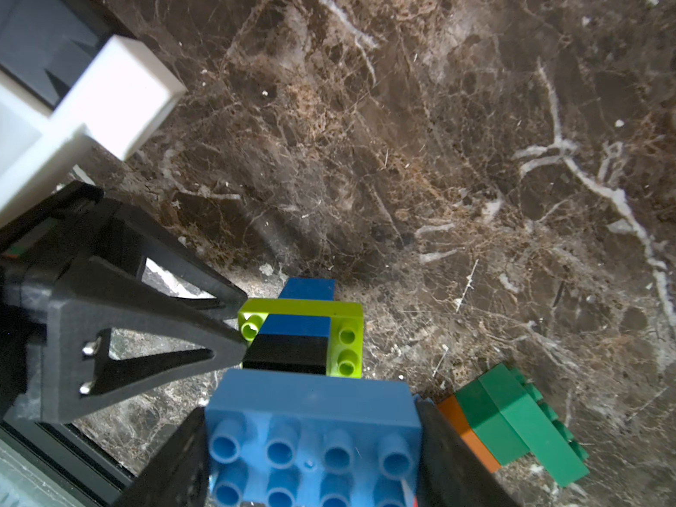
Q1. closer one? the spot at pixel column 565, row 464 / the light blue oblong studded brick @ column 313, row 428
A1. The light blue oblong studded brick @ column 313, row 428.

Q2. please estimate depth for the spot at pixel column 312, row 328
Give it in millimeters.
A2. 136 mm.

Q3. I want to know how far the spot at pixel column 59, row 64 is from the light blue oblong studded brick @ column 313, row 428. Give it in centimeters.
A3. 12.4 cm.

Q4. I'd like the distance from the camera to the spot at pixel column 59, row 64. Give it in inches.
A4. 3.1 in.

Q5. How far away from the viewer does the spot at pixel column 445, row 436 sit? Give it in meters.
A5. 0.082 m.

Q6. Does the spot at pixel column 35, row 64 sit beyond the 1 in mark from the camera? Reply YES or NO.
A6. YES.

